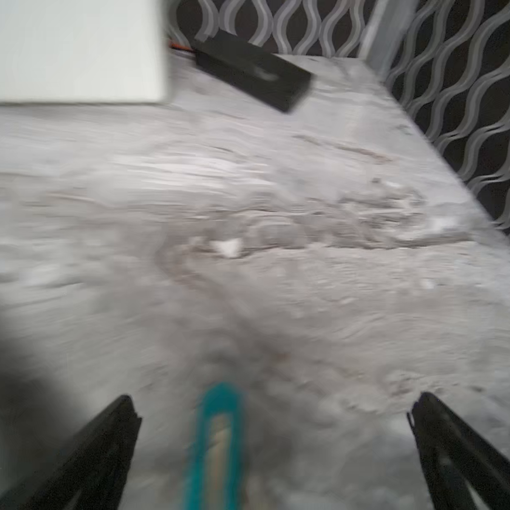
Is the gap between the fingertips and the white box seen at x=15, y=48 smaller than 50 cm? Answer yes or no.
yes
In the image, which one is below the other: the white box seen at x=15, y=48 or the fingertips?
the fingertips
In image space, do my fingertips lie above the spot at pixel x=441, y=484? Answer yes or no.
yes
